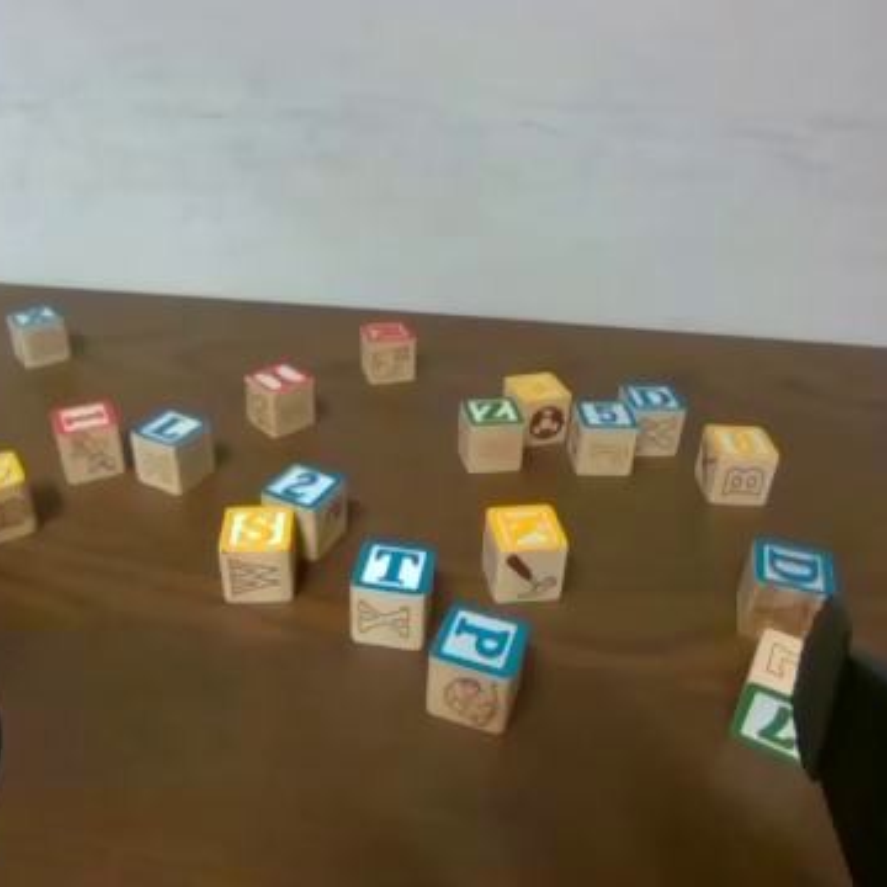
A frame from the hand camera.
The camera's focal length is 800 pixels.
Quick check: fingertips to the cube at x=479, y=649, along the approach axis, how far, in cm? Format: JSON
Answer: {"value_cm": 15.6}
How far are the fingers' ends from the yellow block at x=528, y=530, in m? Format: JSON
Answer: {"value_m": 0.259}
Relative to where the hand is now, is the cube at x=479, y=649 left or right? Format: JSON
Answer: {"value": "right"}
